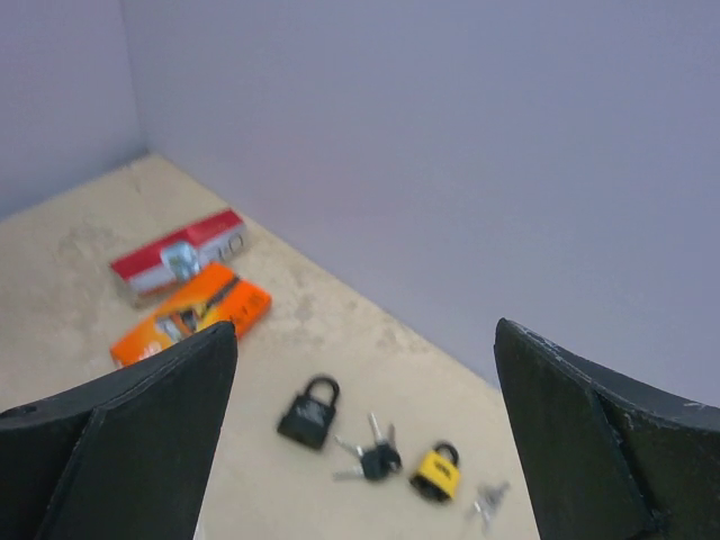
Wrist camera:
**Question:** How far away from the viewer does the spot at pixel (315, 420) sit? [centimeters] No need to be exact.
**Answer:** 50 cm.

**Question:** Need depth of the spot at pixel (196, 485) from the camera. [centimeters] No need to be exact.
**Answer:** 11 cm.

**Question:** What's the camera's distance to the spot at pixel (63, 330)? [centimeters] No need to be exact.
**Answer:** 52 cm.

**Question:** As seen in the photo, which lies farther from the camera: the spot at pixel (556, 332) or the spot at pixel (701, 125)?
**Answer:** The spot at pixel (556, 332).

